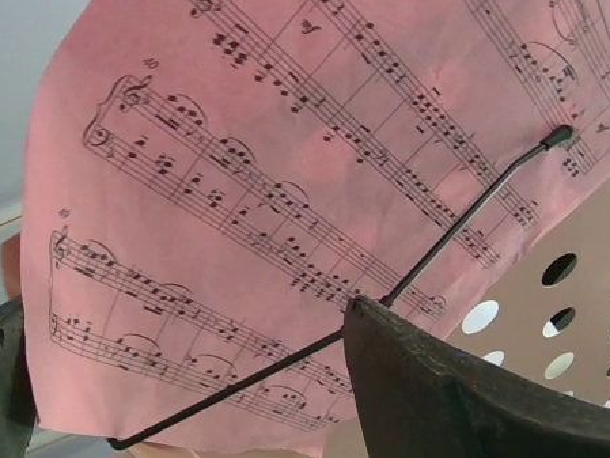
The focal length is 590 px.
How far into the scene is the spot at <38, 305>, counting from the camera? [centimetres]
Approximately 14.6 cm

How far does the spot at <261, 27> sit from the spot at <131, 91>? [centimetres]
Approximately 4.0 cm

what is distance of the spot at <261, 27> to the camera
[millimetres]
Approximately 160 mm

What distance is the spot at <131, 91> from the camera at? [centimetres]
Approximately 14.8 cm

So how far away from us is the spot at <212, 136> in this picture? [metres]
Approximately 0.167 m

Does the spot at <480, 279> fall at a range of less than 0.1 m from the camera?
No

